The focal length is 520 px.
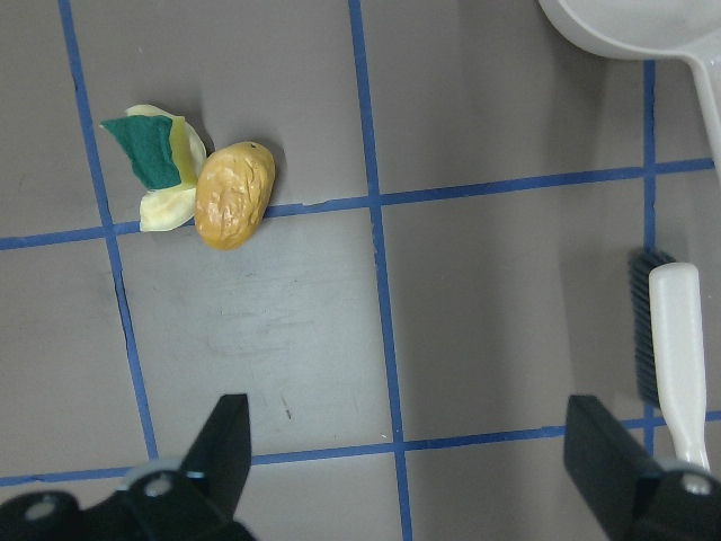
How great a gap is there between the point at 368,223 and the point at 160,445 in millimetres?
282

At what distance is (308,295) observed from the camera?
464mm

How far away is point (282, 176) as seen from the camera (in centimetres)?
44.8

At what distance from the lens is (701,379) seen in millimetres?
416

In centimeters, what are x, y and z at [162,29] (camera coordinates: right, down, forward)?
(-16.7, -19.7, 42.9)

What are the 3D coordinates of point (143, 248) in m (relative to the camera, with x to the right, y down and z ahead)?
(-0.195, -0.018, 0.458)

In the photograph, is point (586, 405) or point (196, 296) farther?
point (196, 296)

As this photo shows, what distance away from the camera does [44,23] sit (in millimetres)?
427

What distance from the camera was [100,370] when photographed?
473 millimetres

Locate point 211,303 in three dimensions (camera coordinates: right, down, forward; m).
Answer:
(-0.137, 0.031, 0.465)

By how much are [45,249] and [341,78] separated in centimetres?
29.9

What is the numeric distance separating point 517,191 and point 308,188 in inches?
7.12

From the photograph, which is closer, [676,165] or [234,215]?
[234,215]

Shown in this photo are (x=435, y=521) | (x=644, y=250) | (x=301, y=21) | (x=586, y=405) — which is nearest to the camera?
(x=586, y=405)

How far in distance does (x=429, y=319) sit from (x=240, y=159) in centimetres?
21.1

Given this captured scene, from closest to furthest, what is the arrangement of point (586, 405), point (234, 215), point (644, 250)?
point (586, 405)
point (234, 215)
point (644, 250)

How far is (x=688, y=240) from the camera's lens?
457 millimetres

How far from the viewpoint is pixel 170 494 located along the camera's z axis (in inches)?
3.67

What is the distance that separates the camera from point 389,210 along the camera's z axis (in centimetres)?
45.2

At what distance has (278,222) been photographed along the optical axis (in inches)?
17.89

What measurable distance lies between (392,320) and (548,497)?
22.4 cm

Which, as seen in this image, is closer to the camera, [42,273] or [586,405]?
[586,405]

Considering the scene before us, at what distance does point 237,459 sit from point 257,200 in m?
0.306
